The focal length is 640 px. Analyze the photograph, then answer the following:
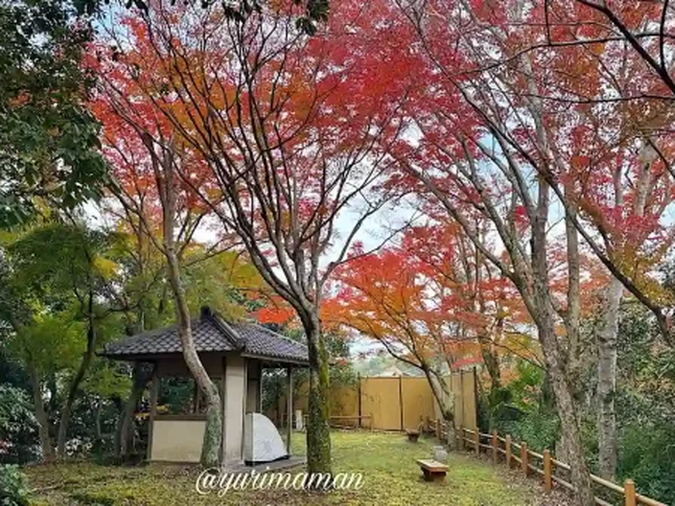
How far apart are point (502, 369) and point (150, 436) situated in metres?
9.91

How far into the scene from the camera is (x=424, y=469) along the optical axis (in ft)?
29.0

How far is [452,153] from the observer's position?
8165mm

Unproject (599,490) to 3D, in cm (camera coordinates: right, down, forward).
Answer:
(313, 284, 781)

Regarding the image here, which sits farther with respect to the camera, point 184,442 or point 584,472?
point 184,442

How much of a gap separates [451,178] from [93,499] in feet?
19.1

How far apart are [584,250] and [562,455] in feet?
12.6

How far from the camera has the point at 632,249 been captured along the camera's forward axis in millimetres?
7020

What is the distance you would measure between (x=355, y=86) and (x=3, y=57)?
3.96 meters

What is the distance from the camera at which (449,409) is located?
47.1ft

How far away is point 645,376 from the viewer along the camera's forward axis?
8.15m

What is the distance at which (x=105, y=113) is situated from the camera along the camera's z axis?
8.21m

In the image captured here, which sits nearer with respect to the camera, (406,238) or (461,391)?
(406,238)

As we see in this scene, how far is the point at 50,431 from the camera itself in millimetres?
13574

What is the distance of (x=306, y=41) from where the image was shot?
280 inches

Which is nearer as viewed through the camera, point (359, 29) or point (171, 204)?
point (359, 29)

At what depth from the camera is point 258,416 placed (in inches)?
395

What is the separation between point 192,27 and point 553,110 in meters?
4.03

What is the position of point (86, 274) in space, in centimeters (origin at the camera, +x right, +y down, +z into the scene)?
(-404, 35, 999)

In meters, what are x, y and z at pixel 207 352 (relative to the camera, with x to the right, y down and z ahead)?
(-1.97, 1.51, 9.51)

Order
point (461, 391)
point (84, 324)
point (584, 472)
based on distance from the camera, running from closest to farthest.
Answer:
point (584, 472), point (84, 324), point (461, 391)

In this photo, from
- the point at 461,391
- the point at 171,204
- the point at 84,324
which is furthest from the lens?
the point at 461,391

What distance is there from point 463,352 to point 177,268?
8676mm
